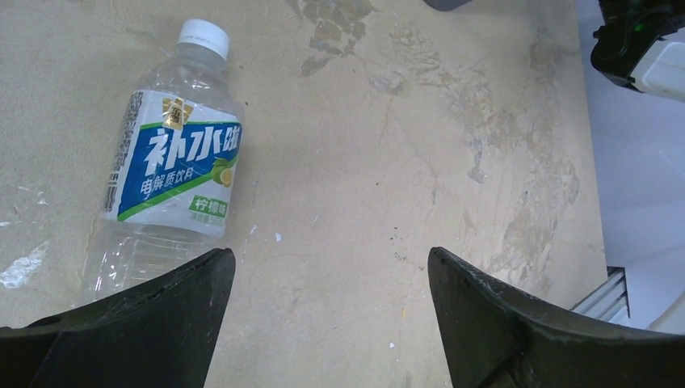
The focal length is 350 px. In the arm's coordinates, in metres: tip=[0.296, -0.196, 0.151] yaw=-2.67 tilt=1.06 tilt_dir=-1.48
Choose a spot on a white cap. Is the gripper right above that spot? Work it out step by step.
White cap: pixel (203, 34)
Spot straight below the gripper: (234, 244)
Gap right in the picture ≈ -0.039 m
Gap up in the picture ≈ 0.130 m
Picture right, in the arm's axes = (cos(yaw), sin(yaw)) = (cos(-2.67), sin(-2.67)) = (-0.891, -0.454)
Picture up, in the arm's axes = (-sin(yaw), cos(yaw)) = (0.454, -0.891)
Move = gap right × picture right + gap up × picture up = -0.039 × (-0.891, -0.454) + 0.130 × (0.454, -0.891) = (0.094, -0.098) m
Goal = tip + move = (0.296, -0.196) + (0.094, -0.098) = (0.390, -0.294) m
Length of the move = √(0.094² + (-0.098)²) = 0.136 m
Lined up (within 0.02 m)? 0.136 ≥ 0.02, so no
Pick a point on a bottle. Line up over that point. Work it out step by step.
Bottle: pixel (160, 224)
Spot straight below the gripper: (234, 244)
Gap right in the picture ≈ -0.058 m
Gap up in the picture ≈ 0.013 m
Picture right, in the arm's axes = (cos(yaw), sin(yaw)) = (cos(-2.67), sin(-2.67)) = (-0.891, -0.454)
Picture up, in the arm's axes = (-sin(yaw), cos(yaw)) = (0.454, -0.891)
Move = gap right × picture right + gap up × picture up = -0.058 × (-0.891, -0.454) + 0.013 × (0.454, -0.891) = (0.058, 0.015) m
Goal = tip + move = (0.296, -0.196) + (0.058, 0.015) = (0.354, -0.181) m
Length of the move = √(0.058² + 0.015²) = 0.060 m
Lined up before moving (within 0.02 m)? 0.060 ≥ 0.02, so no
